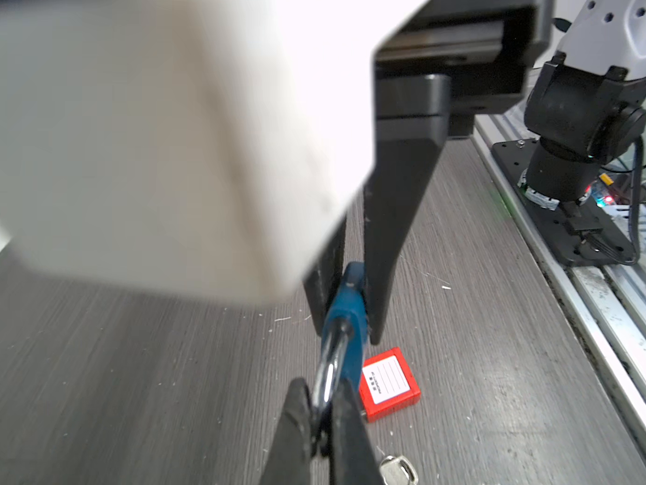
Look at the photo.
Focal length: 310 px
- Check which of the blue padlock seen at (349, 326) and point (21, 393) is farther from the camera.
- The farther one is point (21, 393).
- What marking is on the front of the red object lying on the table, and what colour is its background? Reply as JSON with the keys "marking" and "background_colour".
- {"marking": "label", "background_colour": "white"}
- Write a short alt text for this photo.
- Two robot grippers meeting above a table
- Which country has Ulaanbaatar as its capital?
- Mongolia
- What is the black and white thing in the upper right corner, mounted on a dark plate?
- It is the base of a robot arm.
